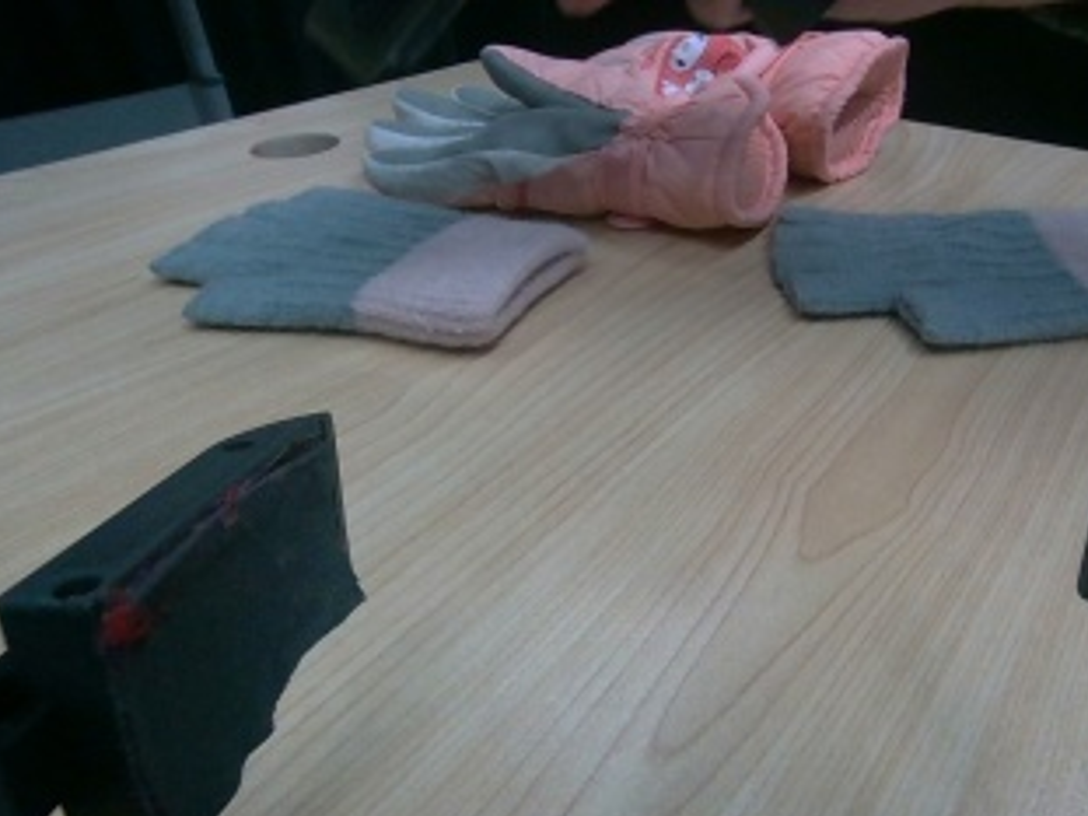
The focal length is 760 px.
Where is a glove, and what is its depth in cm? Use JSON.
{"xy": [526, 148], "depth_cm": 32.3}
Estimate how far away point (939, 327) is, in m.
0.245
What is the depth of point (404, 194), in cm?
34.5
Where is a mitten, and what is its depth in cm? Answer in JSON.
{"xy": [348, 260], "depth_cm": 27.9}
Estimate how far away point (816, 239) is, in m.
0.303
